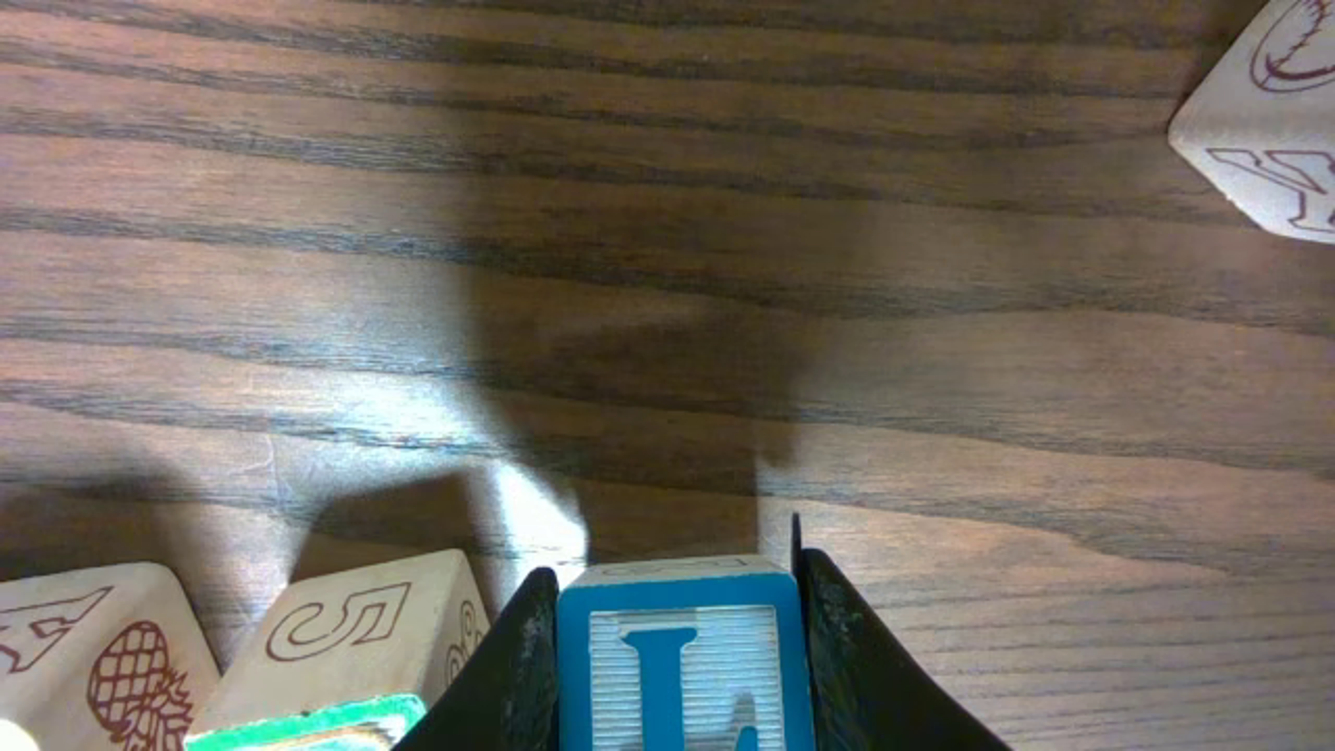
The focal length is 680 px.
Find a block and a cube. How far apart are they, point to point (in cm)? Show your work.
Block: pixel (109, 670), depth ≈ 9.2 cm
Cube: pixel (678, 628), depth ≈ 8.2 cm
Difference across the image ≈ 7.8 cm
Depth difference = 9.2 - 8.2 = 1.0 cm
Total distance = √(difference across the image² + depth difference²) = √(7.8² + 1.0²) = 7.9 cm
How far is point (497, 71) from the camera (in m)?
0.09
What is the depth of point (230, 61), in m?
0.09
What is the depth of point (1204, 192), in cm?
10.2
